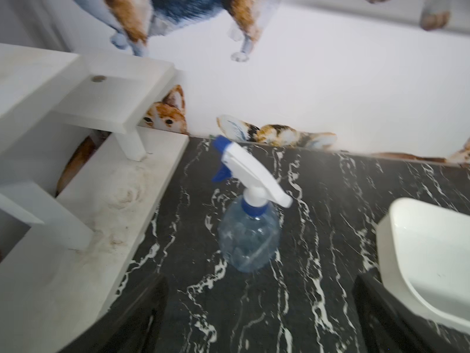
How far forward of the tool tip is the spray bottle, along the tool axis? 11.1 centimetres
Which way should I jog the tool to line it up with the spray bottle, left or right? Left
